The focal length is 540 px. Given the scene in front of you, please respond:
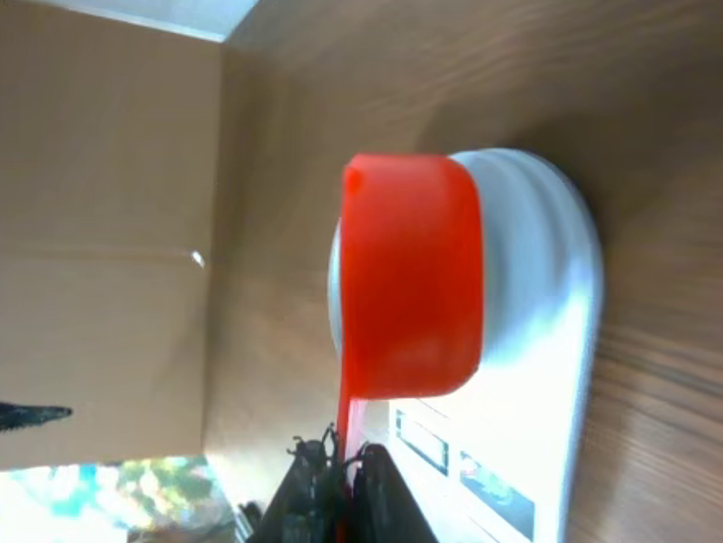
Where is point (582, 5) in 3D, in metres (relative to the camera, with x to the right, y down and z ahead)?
(0.116, -0.140, 0.281)

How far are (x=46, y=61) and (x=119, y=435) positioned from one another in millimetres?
684

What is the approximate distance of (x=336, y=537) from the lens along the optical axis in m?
0.064

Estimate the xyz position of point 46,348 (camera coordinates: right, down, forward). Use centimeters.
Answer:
(-56.3, 13.7, 93.9)

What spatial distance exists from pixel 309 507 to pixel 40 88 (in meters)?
1.052

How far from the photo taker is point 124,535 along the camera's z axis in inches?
101.12

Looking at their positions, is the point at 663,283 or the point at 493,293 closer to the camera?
the point at 663,283

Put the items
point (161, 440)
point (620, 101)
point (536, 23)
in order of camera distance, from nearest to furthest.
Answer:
point (620, 101), point (536, 23), point (161, 440)

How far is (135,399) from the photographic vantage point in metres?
1.015

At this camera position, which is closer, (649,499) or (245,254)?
(649,499)

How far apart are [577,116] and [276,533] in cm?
27.5

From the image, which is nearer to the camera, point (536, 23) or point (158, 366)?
point (536, 23)

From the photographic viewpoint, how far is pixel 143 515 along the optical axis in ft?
8.560

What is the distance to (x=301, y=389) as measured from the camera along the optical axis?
1.993 feet

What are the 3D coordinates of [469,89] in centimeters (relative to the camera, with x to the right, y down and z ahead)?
(7.3, -12.3, 36.2)

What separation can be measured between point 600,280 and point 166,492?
2863 millimetres

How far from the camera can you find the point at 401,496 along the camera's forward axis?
7.3cm

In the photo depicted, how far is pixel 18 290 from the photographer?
2.998ft

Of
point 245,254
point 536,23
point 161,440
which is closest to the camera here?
point 536,23

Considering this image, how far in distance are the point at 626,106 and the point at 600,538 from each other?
0.209 m

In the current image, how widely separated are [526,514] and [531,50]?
25.8 cm

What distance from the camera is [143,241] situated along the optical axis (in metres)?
0.995

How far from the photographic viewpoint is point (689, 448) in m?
0.223
